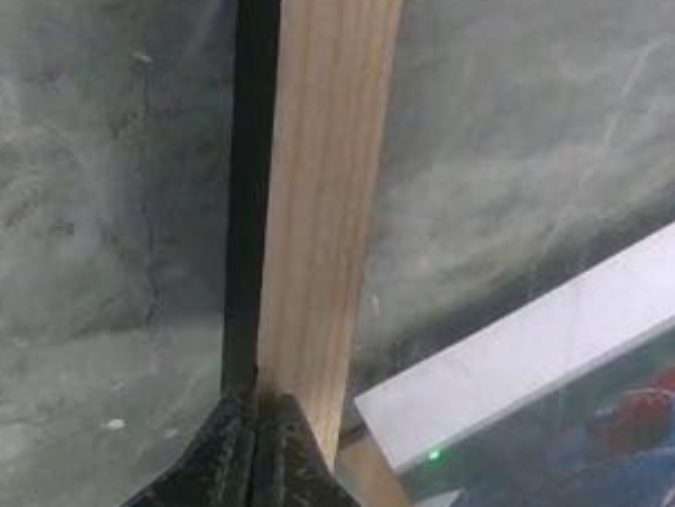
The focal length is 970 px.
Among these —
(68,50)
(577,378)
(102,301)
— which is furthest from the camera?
(577,378)

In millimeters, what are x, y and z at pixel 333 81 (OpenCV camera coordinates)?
(-1, -23, 129)

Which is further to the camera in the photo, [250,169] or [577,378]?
[577,378]

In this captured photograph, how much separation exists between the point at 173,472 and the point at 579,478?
0.461 ft

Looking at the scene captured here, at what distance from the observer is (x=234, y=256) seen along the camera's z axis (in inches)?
5.95

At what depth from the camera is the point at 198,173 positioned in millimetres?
144

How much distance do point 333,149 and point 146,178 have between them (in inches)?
1.10

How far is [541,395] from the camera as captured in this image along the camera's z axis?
0.653 ft

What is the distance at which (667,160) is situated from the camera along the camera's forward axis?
17.7cm

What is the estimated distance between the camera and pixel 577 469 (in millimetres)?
219

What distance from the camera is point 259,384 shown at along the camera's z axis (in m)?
0.149

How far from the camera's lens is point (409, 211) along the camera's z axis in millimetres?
162

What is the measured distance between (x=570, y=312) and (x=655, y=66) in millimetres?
50

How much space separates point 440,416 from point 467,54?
7.5 cm

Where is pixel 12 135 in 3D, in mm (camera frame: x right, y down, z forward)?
(-44, -16, 129)

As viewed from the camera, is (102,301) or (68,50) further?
(102,301)

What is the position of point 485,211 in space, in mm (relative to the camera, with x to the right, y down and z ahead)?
(25, -7, 168)

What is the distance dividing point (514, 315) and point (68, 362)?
8.2cm

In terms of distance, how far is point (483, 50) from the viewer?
149 mm

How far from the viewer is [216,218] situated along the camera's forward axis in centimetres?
14.9

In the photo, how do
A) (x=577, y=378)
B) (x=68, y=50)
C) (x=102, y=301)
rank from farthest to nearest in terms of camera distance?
(x=577, y=378) → (x=102, y=301) → (x=68, y=50)

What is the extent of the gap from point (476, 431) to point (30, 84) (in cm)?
11.5

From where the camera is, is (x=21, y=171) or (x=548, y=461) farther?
(x=548, y=461)
